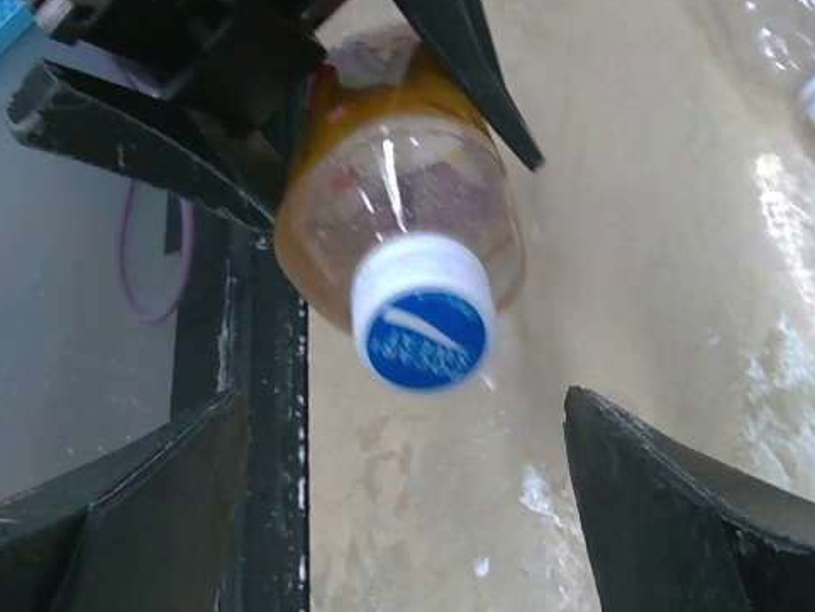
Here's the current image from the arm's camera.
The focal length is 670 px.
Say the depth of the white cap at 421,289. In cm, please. That's 12.6 centimeters.
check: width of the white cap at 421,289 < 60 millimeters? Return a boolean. True
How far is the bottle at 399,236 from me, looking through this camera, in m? 0.150 meters, roughly.
